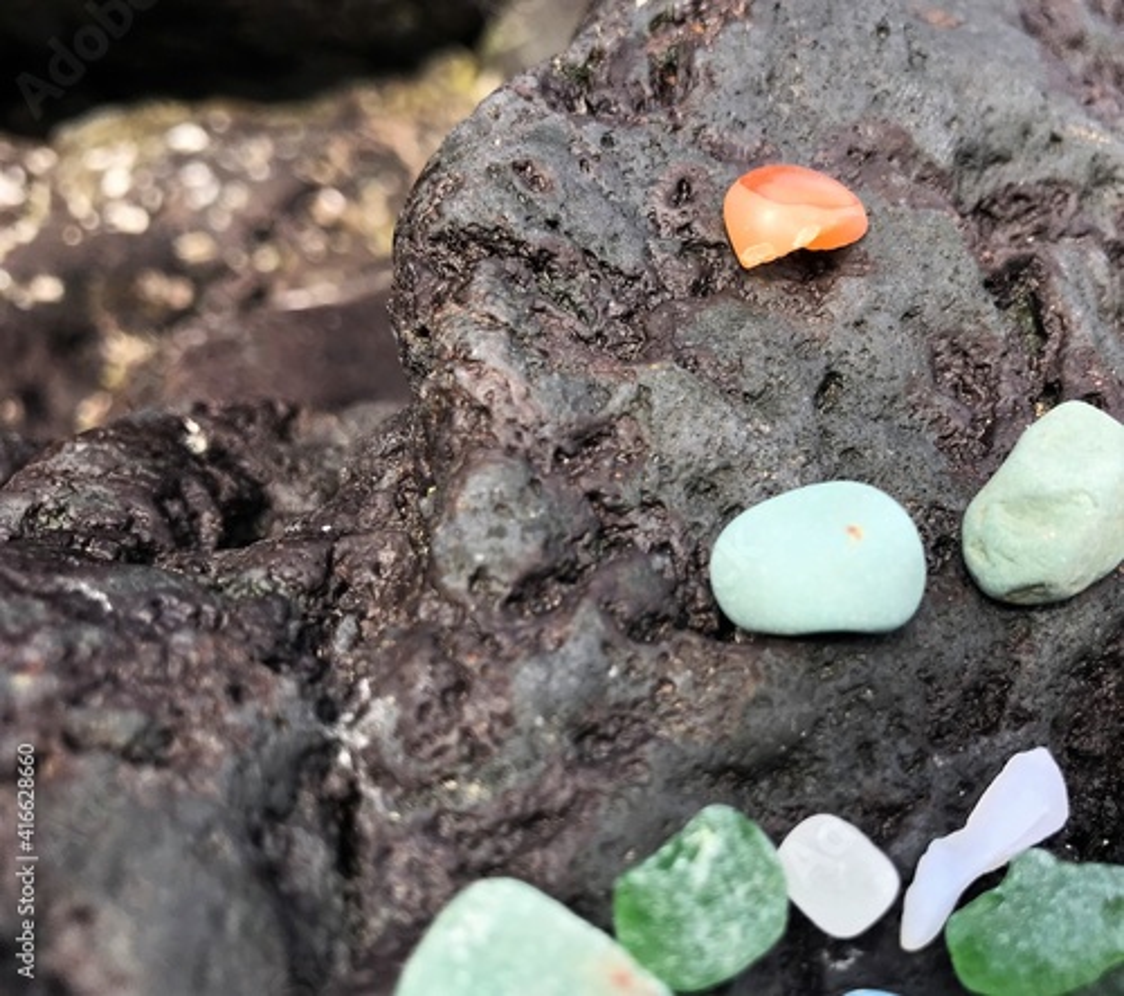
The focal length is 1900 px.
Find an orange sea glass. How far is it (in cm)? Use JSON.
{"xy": [790, 214], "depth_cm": 22.0}
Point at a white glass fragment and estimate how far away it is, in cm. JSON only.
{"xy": [985, 841], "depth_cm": 21.2}
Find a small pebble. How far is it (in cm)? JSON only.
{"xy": [821, 563], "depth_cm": 20.2}
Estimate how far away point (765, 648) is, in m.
0.21
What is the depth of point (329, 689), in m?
0.20
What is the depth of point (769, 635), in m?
0.21
